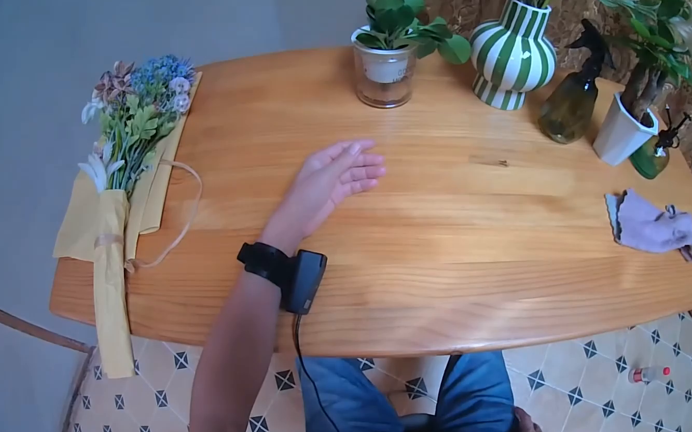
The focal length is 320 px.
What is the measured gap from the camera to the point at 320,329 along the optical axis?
0.346m

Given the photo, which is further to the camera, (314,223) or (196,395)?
(314,223)

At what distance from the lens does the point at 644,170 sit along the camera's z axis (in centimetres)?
39.5

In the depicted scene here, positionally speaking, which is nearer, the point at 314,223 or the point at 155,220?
the point at 314,223

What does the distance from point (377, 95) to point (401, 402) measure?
0.893 meters

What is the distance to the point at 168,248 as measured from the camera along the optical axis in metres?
0.402

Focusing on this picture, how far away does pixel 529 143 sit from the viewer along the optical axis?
0.452 meters

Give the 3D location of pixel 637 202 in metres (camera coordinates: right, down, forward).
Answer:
(0.466, -0.033, 0.352)

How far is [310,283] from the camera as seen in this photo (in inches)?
13.32

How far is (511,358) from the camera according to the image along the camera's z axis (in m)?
0.925

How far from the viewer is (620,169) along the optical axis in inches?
16.20

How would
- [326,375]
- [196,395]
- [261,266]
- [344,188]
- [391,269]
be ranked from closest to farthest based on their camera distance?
[196,395]
[261,266]
[391,269]
[344,188]
[326,375]

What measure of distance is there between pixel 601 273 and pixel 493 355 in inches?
12.29

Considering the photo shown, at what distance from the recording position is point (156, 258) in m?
0.395

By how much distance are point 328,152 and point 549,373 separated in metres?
1.091

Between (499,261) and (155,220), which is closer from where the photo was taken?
(499,261)

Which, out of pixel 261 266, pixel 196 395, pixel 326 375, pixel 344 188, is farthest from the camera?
pixel 326 375

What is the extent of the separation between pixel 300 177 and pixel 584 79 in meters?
0.445

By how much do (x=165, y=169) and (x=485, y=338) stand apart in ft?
1.767

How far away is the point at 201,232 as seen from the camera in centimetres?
40.8

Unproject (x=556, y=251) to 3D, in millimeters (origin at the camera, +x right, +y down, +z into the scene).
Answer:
(282, 45, 359)

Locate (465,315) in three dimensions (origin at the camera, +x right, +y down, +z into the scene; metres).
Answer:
(0.136, 0.115, 0.335)

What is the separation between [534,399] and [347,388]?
777mm
